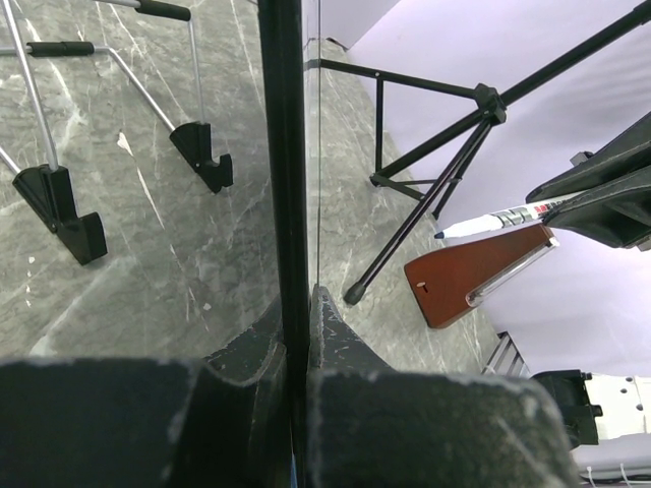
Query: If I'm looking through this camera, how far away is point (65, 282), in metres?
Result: 0.265 m, roughly.
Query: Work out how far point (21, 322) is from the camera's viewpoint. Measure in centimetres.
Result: That's 23.8 cm.
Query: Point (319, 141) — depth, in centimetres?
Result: It's 59.2 cm away.
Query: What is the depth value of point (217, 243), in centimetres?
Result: Roughly 37.4 cm.
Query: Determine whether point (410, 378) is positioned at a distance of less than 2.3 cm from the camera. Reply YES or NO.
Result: NO
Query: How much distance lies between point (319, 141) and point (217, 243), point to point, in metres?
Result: Around 0.282 m, point to point.
